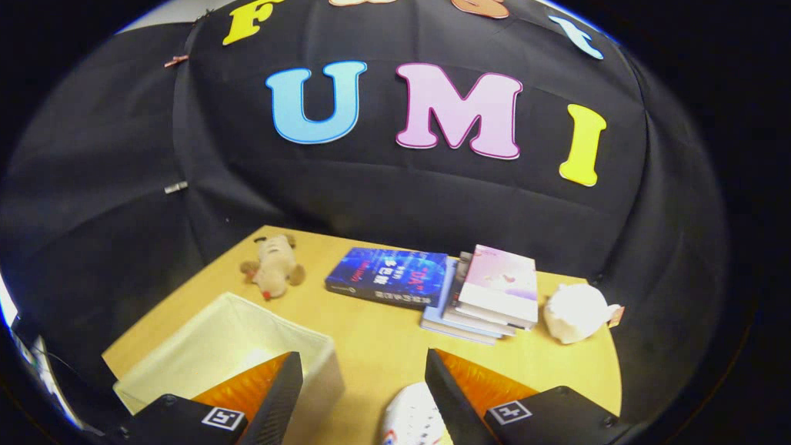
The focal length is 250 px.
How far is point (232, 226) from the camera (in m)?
1.020
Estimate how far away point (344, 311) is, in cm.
52.3
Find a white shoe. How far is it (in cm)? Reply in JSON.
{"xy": [408, 437], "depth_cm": 24.3}
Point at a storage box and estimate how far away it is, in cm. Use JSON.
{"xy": [227, 345], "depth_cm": 33.6}
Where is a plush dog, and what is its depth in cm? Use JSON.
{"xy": [273, 266], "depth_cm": 58.2}
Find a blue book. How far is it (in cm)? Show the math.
Location: (387, 276)
Endpoints: (330, 273), (445, 283)
Size in the image = √((445 - 330)² + (283 - 273)²) = 115 px
Real size ≈ 25.6 cm
Depth = focal length · real size / size in the image = 250 · 25.6 / 115 = 55.7 cm
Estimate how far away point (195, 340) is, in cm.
27.3
